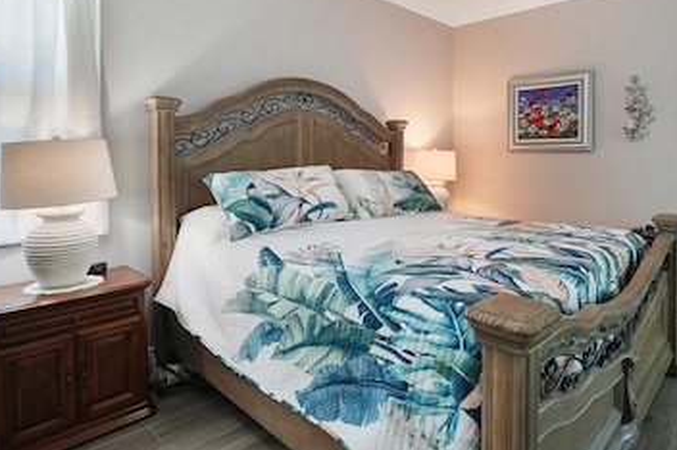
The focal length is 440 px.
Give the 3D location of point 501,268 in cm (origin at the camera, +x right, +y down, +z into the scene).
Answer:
(58, 14, 149)

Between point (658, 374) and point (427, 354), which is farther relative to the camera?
point (658, 374)

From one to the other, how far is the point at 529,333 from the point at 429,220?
1.86 meters

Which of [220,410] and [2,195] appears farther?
[220,410]

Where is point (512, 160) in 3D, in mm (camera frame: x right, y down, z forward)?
(1711, -633, 4004)

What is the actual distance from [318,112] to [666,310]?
8.29ft

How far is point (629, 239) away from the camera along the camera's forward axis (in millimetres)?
1972

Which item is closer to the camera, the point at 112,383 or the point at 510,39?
the point at 112,383

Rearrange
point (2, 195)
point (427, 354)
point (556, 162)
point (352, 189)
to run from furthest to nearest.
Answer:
point (556, 162) → point (352, 189) → point (2, 195) → point (427, 354)

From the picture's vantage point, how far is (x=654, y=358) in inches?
78.6

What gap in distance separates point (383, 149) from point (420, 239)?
185 cm

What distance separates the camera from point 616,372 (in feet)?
5.09

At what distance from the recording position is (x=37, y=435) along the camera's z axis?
6.82ft

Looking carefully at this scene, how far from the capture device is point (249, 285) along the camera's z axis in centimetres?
194

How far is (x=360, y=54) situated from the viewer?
3.60 metres

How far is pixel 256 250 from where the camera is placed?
2.06 meters

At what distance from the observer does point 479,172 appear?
4.30 metres

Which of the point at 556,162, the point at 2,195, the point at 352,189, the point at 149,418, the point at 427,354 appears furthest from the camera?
the point at 556,162

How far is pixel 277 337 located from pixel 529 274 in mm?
945

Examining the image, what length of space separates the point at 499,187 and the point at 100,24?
337cm

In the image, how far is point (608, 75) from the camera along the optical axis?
10.6 ft

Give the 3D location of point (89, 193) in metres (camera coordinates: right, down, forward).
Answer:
(-1.01, -0.16, 2.05)

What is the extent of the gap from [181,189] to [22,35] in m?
1.01
